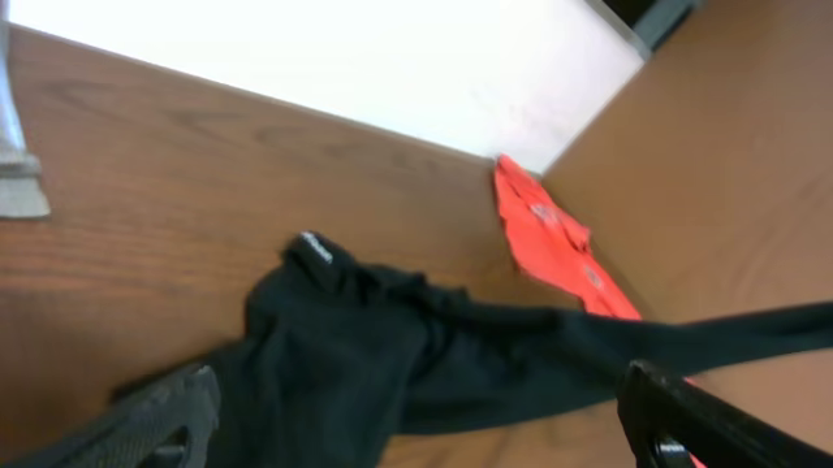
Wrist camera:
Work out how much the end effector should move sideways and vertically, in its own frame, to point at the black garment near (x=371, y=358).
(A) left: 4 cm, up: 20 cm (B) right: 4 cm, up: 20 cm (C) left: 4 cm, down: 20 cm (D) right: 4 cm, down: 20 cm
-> C
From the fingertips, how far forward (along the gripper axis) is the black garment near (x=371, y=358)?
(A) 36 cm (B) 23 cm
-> B
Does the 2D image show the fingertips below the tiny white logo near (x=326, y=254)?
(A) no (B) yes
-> B
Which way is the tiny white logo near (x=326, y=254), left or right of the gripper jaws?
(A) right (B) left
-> B
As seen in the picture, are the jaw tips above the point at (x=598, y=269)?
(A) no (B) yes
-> A
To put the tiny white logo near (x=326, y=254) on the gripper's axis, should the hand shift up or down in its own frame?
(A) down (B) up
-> A
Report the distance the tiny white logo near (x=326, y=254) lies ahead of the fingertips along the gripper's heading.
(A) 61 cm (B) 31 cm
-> B
